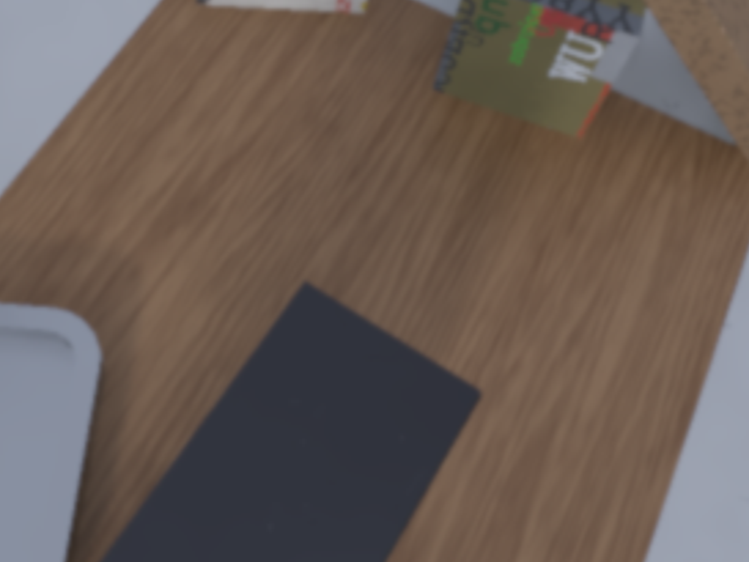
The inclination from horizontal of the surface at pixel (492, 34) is 90°.
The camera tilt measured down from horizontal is 65°.
